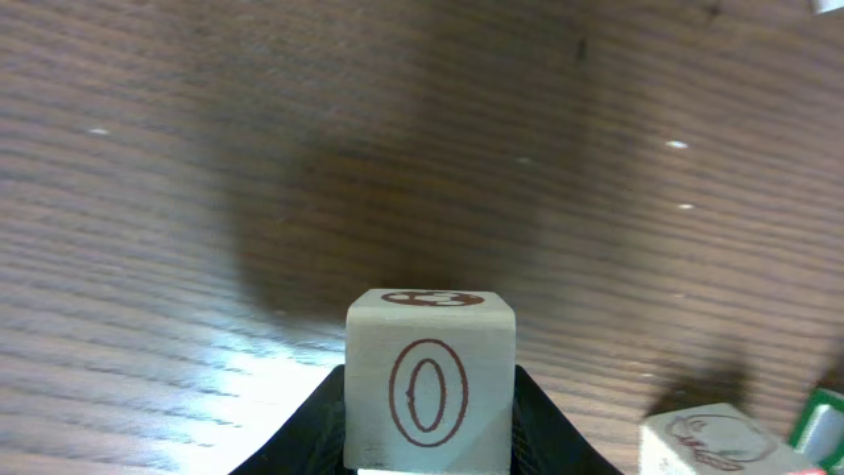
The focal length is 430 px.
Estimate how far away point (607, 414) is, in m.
0.13
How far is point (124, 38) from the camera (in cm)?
9.4
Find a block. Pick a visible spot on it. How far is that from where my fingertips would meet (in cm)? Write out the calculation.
Where the fingertips would meet: at (420, 390), depth ≈ 9.5 cm
Block: at (429, 337), depth ≈ 7.6 cm
Forward = object depth - fingertip depth = 7.6 - 9.5 = -1.9 cm
Right of the fingertips ≈ 0.2 cm
Down from the fingertips ≈ -1.6 cm
Total distance = sqrt(forward^2 + right^2 + down^2) = sqrt((-1.9)^2 + 0.2^2 + (-1.6)^2) = 2.5 cm
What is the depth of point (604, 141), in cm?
11.4
